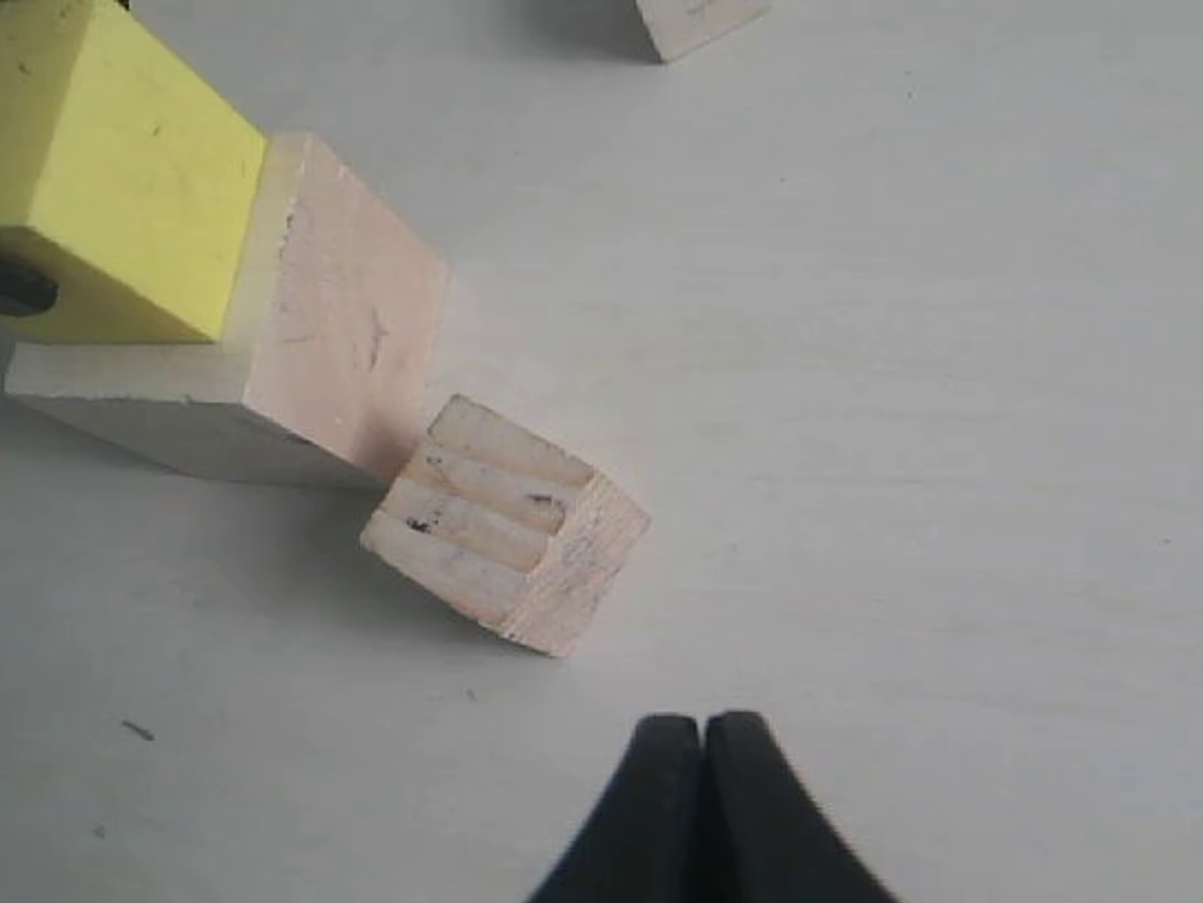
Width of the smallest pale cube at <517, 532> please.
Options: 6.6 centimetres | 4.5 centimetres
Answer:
6.6 centimetres
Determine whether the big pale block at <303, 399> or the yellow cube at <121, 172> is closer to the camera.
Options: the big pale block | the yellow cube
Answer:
the yellow cube
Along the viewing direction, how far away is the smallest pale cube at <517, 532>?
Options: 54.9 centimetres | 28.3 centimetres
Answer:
28.3 centimetres
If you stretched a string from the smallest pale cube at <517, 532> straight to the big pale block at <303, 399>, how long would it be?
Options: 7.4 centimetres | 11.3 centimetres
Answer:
7.4 centimetres
